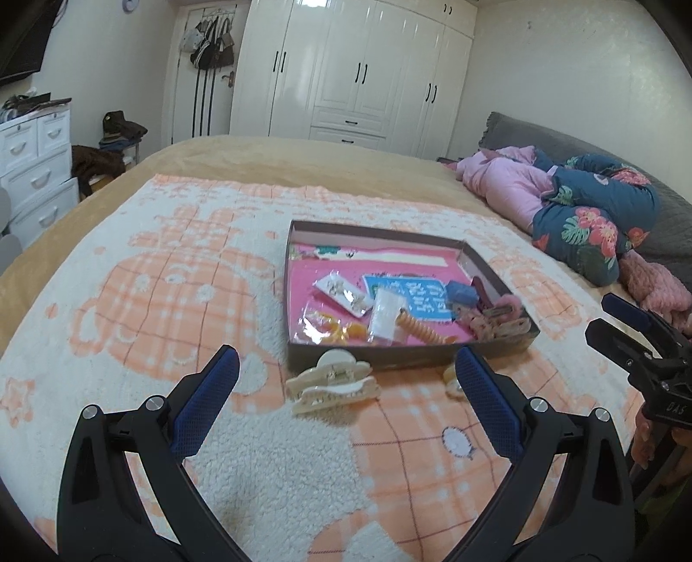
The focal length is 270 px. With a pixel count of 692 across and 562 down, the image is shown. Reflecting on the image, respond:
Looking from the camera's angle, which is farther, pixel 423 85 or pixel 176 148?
pixel 423 85

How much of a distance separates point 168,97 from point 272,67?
1390 millimetres

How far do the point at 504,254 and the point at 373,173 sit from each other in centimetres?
59.5

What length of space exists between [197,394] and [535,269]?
2.118ft

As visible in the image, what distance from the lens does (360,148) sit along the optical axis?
153.8 centimetres

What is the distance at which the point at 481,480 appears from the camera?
0.142 meters

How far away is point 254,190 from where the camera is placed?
1.788 ft

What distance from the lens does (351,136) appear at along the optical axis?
2.425 m

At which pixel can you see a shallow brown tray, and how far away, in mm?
[402, 357], 223 mm

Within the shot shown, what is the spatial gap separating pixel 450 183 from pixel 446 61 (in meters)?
2.098

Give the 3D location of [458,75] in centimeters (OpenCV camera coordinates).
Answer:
(124.3, -221.7, 213.5)

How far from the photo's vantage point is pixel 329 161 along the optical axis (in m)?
0.974

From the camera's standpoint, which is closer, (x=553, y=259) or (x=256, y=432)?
(x=256, y=432)

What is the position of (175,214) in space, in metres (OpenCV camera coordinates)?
(-0.301, -0.108, 0.393)

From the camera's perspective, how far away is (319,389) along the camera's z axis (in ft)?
0.575

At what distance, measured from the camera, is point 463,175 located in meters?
1.261

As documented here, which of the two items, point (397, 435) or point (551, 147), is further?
point (551, 147)

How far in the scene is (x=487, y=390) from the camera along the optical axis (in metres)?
0.078
